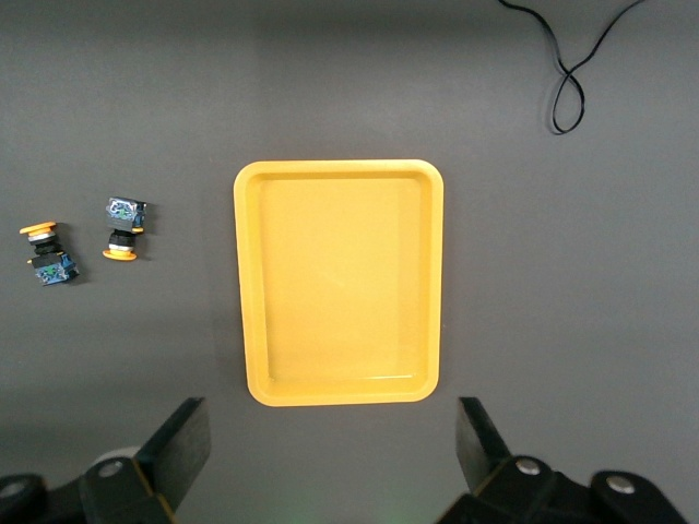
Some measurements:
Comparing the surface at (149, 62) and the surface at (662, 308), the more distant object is the surface at (662, 308).
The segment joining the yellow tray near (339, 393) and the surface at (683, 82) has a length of 24.5 inches.
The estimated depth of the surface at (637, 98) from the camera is 21.8 inches.
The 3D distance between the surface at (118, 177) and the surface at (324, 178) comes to 10.7 inches.
